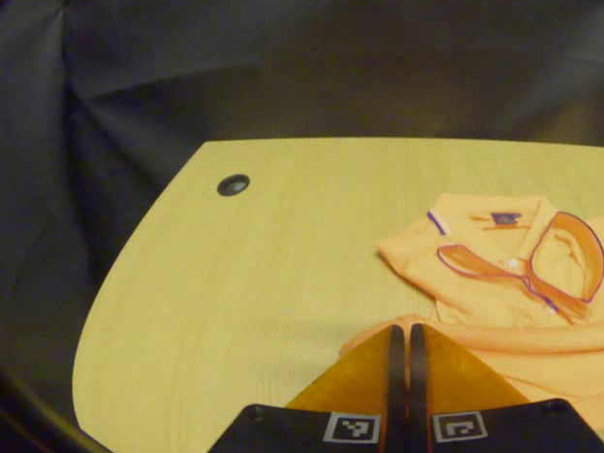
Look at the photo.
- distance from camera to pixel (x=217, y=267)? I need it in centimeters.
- 38.1 centimeters
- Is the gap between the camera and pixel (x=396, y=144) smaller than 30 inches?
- yes
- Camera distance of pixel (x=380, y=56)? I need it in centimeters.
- 41.6 centimeters
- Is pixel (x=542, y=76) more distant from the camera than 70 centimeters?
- no
